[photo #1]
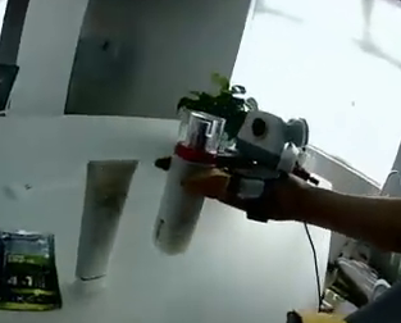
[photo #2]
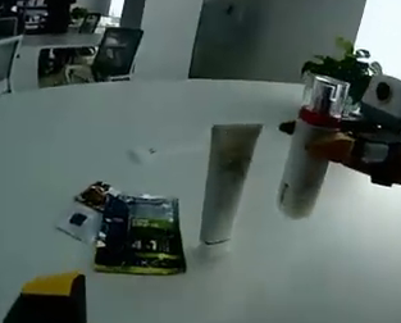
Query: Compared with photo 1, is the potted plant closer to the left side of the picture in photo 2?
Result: no
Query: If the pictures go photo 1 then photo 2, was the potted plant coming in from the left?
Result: yes
